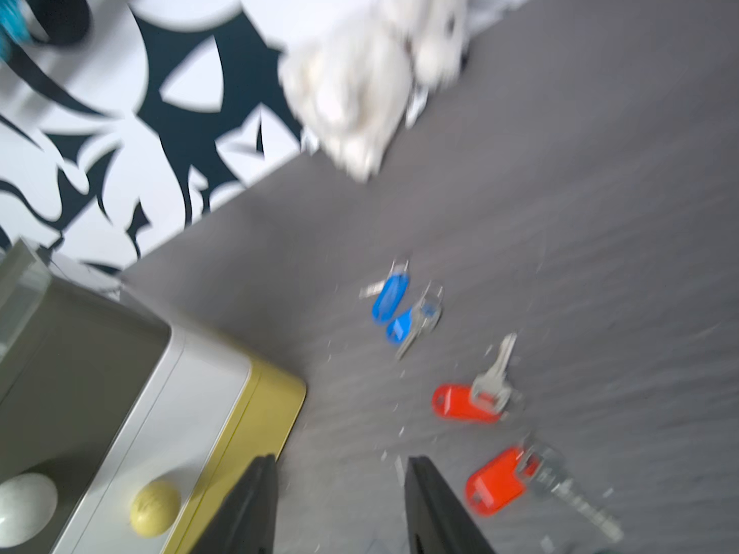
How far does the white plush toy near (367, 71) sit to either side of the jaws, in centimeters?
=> right: 1.6 cm
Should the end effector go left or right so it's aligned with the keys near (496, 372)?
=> right
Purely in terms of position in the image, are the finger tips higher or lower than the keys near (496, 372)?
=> lower
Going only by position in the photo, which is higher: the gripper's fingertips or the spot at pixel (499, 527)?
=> the gripper's fingertips
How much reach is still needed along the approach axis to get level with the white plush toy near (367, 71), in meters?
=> 0.341 m
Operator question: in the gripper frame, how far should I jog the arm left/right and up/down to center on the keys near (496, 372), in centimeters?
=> right: 10.1 cm, down: 7.2 cm
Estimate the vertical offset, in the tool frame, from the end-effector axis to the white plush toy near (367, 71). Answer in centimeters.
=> up: 10.8 cm
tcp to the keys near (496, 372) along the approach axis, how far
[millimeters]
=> 122 mm
